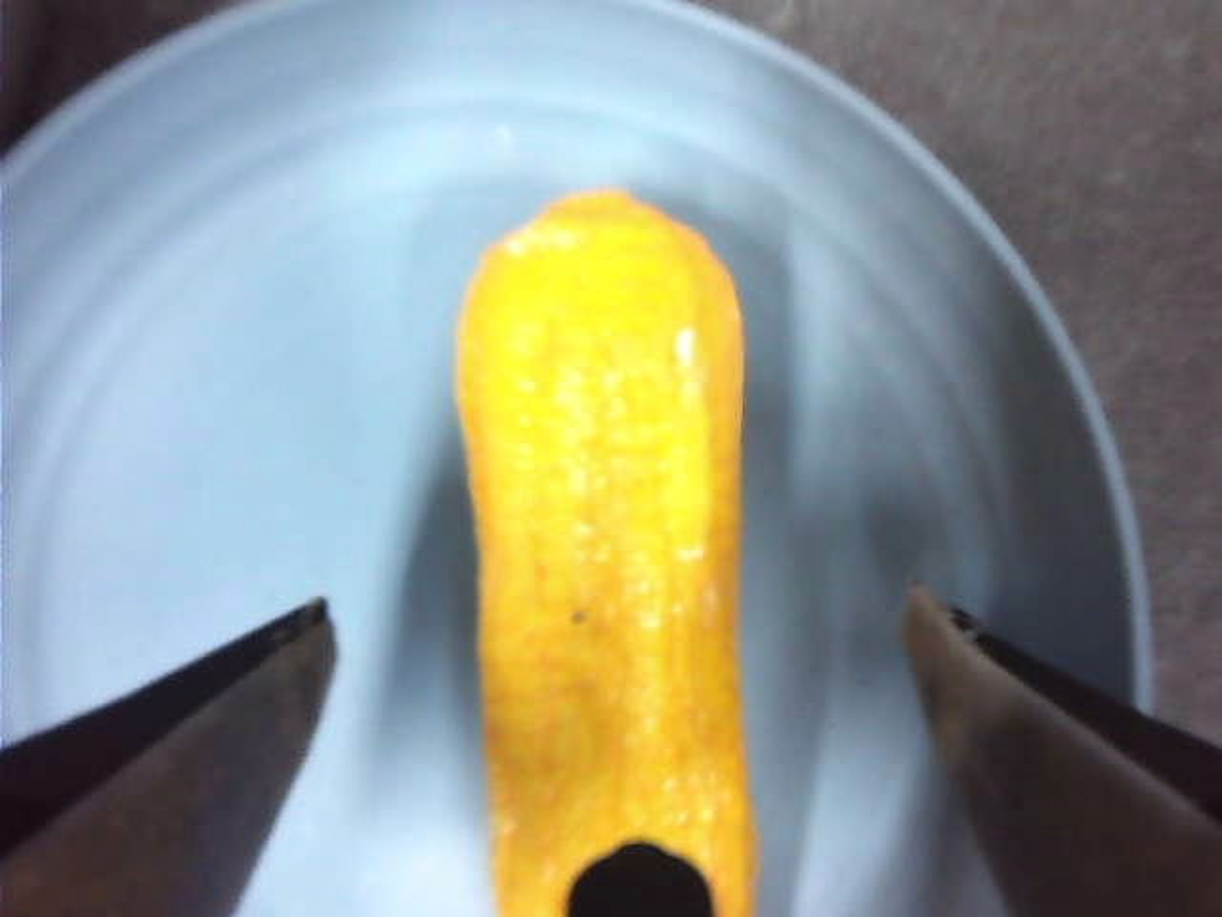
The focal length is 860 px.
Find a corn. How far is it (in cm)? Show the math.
Position in the image: (602, 518)
Endpoints: (480, 557), (737, 551)
Apparent size = √((737 - 480)² + (557 - 551)²) = 257 px
Real size ≈ 3.5 cm
Depth = focal length · real size / apparent size = 860 · 3.5 / 257 = 11.7 cm
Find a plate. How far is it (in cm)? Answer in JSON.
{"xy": [231, 344], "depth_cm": 15.4}
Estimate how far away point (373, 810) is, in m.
0.145
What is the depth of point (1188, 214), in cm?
14.4
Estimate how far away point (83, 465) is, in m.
0.154
